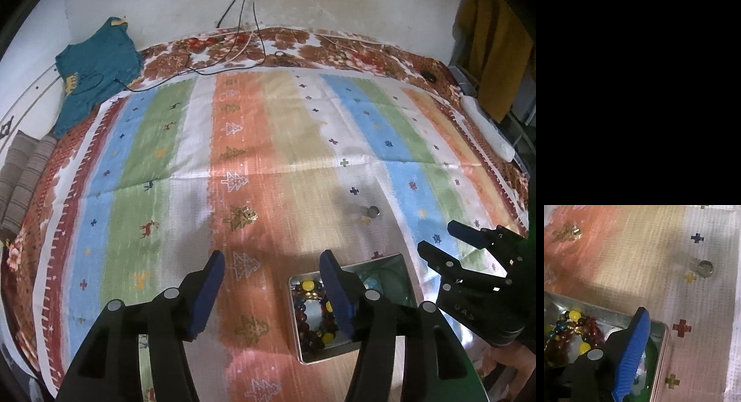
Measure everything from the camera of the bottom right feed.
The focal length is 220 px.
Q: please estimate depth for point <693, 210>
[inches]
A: 10.7 in
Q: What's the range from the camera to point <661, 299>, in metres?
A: 0.245 m
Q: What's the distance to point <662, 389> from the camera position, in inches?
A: 8.3 in
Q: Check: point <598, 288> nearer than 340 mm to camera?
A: yep
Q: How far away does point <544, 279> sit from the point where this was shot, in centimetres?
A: 27.2 cm
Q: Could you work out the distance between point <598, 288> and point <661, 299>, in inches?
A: 3.1 in
